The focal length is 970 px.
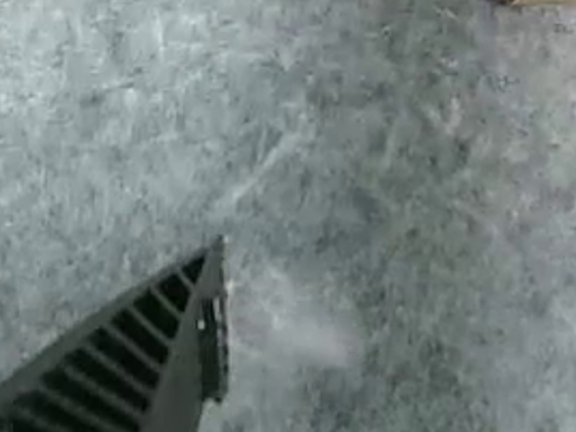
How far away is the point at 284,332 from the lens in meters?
0.20

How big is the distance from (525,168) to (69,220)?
10.7cm

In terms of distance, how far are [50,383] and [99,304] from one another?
0.10 metres

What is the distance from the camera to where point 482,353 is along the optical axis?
213 mm

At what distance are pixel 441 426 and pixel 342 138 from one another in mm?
67

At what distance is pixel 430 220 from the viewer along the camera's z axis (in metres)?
0.22

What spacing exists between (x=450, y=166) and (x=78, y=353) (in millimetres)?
140

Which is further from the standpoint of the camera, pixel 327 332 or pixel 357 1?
pixel 357 1

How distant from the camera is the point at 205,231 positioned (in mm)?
210

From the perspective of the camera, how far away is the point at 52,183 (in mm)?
207

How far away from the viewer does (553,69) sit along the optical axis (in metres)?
0.25

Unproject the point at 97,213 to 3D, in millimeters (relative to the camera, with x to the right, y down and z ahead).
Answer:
(-40, -1, 206)

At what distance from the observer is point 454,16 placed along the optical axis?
247 millimetres

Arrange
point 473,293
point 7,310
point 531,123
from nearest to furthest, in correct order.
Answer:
point 7,310
point 473,293
point 531,123

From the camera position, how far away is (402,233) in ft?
0.72

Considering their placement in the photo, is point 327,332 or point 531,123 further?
point 531,123

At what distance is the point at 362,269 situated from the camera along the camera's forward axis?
214 mm

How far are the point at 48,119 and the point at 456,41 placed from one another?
0.10 m

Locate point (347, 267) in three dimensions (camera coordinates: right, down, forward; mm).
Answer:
(13, 11, 214)

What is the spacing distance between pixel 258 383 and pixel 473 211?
0.07m

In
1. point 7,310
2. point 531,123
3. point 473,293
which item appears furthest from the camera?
point 531,123

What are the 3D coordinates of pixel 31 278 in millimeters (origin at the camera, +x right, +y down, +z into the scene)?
(-52, 12, 198)

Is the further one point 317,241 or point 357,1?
point 357,1
